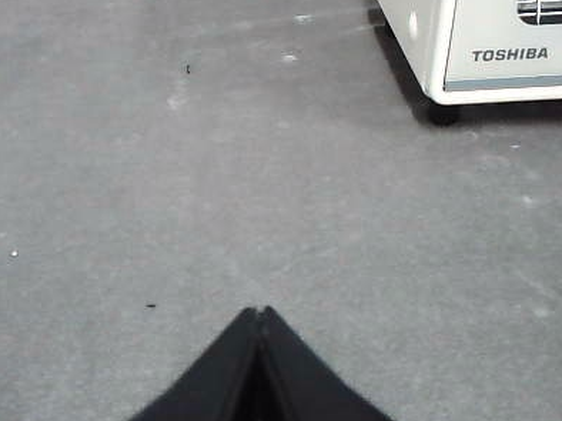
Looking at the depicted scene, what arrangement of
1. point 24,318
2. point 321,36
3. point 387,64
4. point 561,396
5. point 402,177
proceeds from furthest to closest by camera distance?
1. point 321,36
2. point 387,64
3. point 402,177
4. point 24,318
5. point 561,396

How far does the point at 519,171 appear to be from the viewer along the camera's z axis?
0.355 metres

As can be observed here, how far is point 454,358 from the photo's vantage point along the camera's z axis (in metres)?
0.255

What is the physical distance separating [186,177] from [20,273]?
103 millimetres

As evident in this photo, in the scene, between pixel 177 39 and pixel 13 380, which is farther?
pixel 177 39

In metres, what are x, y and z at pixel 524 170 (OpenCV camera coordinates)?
(0.131, -0.022, 0.357)

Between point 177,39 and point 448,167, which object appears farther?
point 177,39

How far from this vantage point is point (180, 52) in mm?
493

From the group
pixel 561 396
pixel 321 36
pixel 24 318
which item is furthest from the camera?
pixel 321 36

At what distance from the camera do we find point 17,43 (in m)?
0.513

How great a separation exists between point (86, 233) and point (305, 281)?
114 mm

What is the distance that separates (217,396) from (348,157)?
0.944 ft

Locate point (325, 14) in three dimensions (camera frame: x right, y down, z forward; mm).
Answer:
(38, -166, 549)

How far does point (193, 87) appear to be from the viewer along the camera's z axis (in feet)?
1.462

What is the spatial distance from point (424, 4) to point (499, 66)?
5.6 centimetres

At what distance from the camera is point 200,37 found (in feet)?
1.692

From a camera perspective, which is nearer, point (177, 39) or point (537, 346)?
point (537, 346)

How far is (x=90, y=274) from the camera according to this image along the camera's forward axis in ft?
0.968

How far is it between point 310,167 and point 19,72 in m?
0.247

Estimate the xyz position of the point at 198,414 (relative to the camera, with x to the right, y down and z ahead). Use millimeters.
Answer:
(-11, 28, 88)

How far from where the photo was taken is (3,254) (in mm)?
307

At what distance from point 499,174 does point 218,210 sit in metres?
0.152

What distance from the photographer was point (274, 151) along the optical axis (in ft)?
1.237
